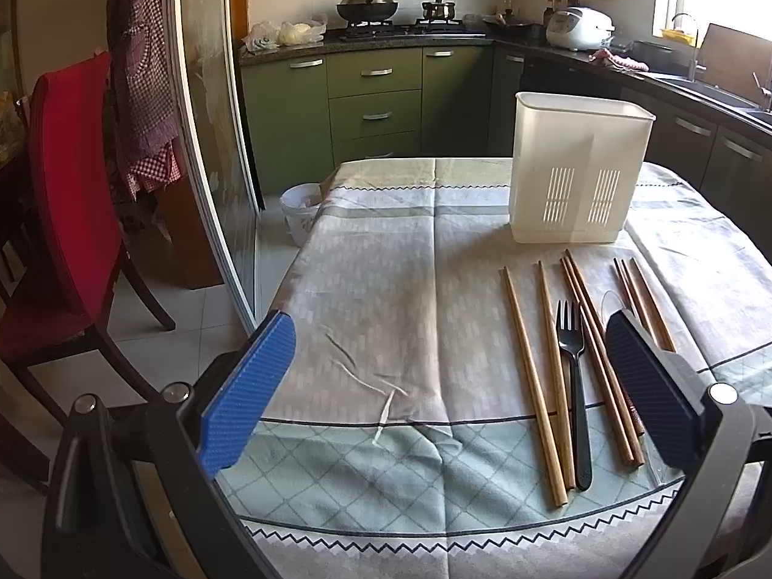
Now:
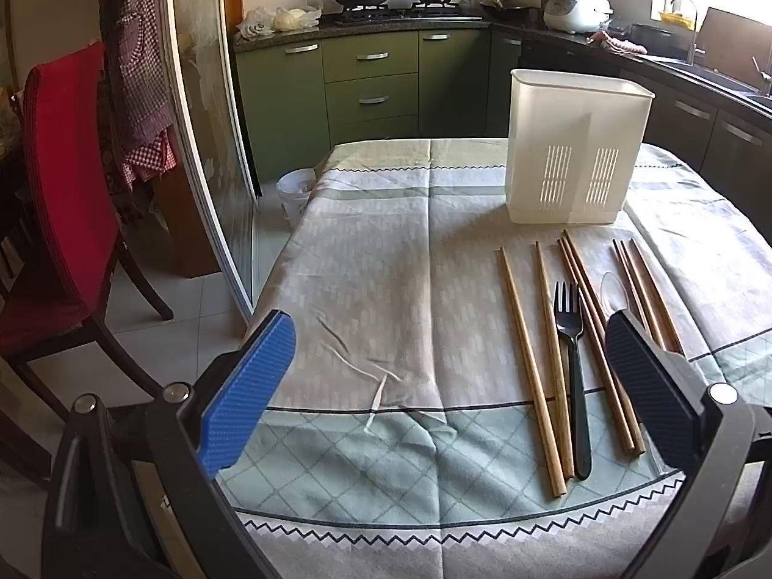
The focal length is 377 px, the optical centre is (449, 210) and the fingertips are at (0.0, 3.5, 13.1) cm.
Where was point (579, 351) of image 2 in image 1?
[580, 367]
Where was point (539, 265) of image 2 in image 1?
[541, 284]
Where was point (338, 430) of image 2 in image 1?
[347, 443]
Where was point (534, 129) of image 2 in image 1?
[537, 151]
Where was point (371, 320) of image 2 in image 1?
[378, 337]
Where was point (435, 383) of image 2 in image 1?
[441, 398]
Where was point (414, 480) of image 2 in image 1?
[420, 490]
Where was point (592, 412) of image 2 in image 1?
[593, 426]
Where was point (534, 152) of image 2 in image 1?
[538, 173]
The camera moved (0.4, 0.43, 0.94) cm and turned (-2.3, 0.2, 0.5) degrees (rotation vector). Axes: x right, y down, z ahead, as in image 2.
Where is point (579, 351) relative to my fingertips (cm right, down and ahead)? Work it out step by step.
Match in image 1: (580, 367)
Lens distortion: too large to triangulate
Estimated depth ~ 26.5 cm
Right of the camera ~ 10.1 cm
Down from the camera ~ 10.9 cm
From the fingertips = (right, down, depth) - fingertips = (10.1, 10.9, 26.5) - (0.0, 3.5, 13.1) = (10.1, 7.4, 13.4) cm
If I closed now, would that point be between the fingertips? no
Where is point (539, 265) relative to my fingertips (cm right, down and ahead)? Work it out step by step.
Match in image 1: (541, 284)
Lens distortion: small
Corrected for the turn = (541, 284) rotated by (2.3, -0.2, -0.5) degrees = (540, 268)
Disparity in y = 268 - 265 = 3 px, too small to triangulate
Estimated depth ~ 34.8 cm
Right of the camera ~ 8.5 cm
Down from the camera ~ 5.2 cm
From the fingertips = (right, down, depth) - fingertips = (8.5, 5.2, 34.8) - (0.0, 3.5, 13.1) = (8.5, 1.7, 21.7) cm
If I closed now, would that point be between the fingertips? no
